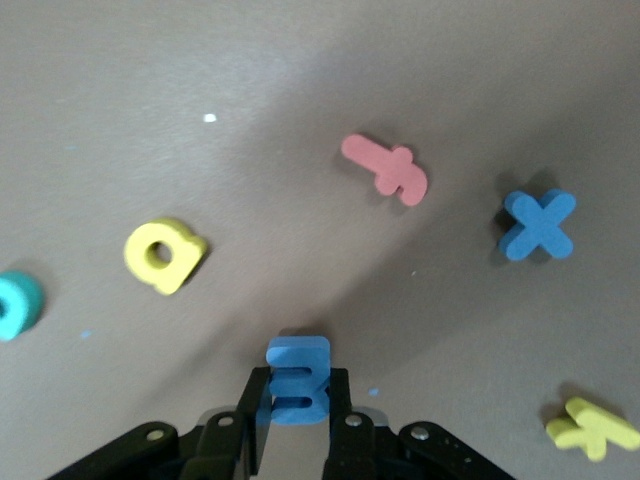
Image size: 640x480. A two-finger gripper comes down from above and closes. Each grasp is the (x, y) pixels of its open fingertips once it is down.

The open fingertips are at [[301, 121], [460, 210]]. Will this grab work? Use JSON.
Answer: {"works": true}

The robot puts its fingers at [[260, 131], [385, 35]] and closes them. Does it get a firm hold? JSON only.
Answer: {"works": false, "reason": "misses"}

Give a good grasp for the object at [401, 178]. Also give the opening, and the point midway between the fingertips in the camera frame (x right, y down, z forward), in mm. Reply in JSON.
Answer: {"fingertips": [[347, 201], [428, 124]], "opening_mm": 39, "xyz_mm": [23, -29, 138]}

